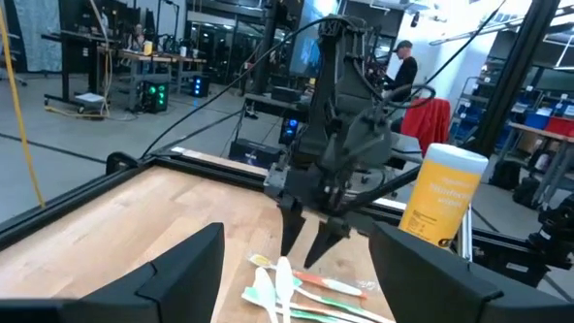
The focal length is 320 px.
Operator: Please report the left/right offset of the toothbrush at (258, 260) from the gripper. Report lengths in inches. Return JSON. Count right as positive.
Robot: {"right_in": -1.0}
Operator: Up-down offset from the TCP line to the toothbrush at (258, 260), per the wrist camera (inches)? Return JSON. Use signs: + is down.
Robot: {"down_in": 9.6}
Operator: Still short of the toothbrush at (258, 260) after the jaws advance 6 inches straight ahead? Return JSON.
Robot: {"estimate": true}
